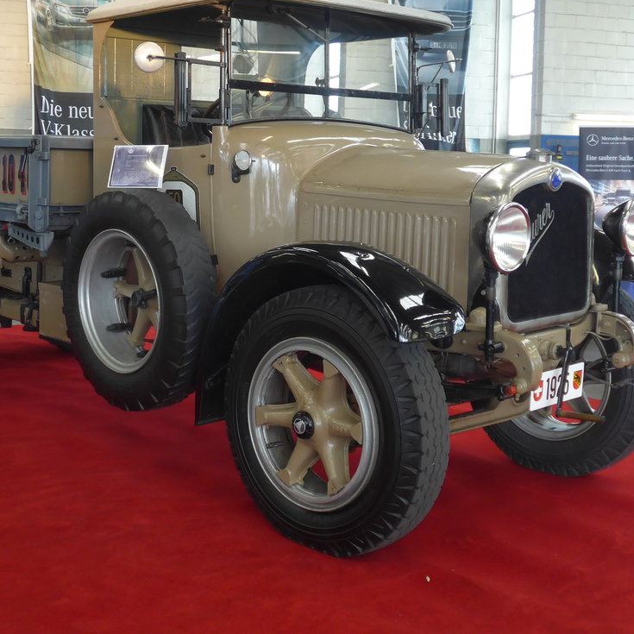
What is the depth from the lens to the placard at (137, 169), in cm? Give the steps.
Edges: (110, 166), (165, 166)
True span across the view ≈ 25.9 cm
Span in the image = 165 − 110 = 55 px
Focal length ≈ 1020 px
Depth = focal length × true span / span in the image = 1020 × 25.9 / 55 = 480.3 cm
